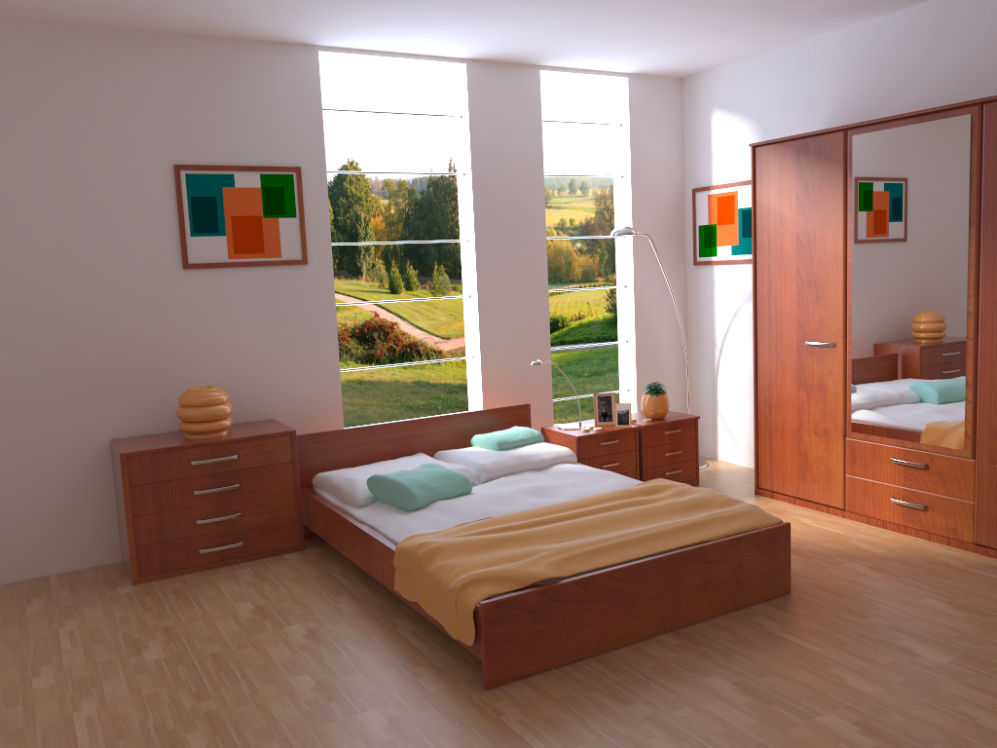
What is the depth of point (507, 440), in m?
4.767
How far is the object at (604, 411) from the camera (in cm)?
505.9
